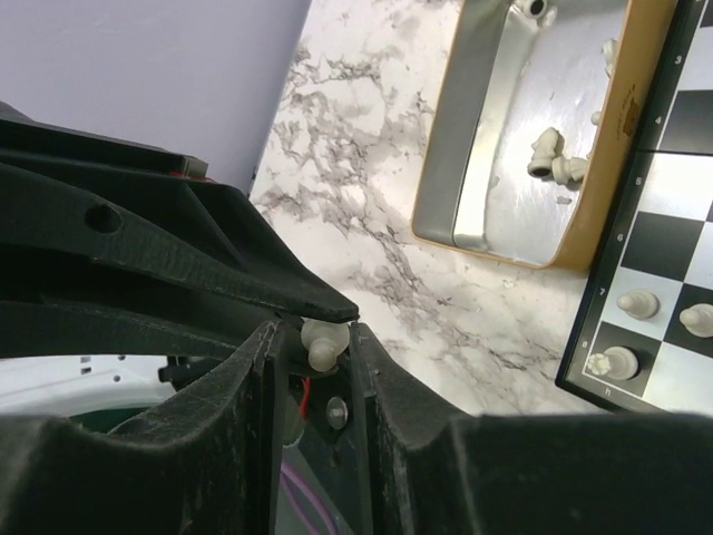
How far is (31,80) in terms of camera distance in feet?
1.676

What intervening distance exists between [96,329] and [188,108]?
54.1 centimetres

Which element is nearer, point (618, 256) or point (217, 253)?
point (217, 253)

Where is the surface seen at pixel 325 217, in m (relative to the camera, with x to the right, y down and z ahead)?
(-0.033, -0.053, 0.513)

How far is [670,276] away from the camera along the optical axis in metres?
0.251

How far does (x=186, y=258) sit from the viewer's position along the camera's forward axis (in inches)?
5.55

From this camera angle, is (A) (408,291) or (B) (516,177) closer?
(B) (516,177)

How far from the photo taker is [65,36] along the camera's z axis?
1.675 feet

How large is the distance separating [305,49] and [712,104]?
1.465 ft

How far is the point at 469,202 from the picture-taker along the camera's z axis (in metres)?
0.368

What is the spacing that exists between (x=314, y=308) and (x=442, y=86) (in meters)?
0.246

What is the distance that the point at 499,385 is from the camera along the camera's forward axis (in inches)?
13.26

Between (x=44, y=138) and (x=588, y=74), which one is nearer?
(x=44, y=138)

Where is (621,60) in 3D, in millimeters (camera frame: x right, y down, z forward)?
(134, -105, 250)

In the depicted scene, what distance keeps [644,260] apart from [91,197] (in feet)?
0.859

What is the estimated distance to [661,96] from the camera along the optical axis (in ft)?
0.864

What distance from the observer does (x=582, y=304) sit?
285mm

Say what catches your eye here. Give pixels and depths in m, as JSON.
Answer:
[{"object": "tan box", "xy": [604, 200], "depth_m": 0.272}, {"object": "board", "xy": [701, 321], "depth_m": 0.232}]
